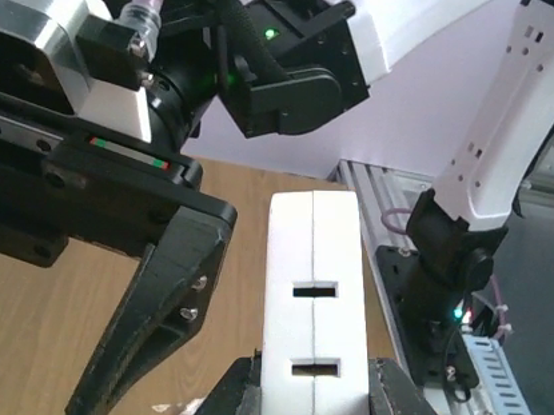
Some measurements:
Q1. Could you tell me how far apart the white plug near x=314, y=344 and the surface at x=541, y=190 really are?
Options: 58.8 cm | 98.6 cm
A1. 98.6 cm

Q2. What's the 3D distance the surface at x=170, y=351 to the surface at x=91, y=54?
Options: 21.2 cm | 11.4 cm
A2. 11.4 cm

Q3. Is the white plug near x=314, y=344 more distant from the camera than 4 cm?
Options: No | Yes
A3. Yes

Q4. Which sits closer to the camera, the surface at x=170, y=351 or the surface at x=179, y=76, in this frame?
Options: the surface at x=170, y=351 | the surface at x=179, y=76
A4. the surface at x=170, y=351

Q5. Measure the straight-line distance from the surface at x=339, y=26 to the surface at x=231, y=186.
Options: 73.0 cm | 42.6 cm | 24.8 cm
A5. 42.6 cm

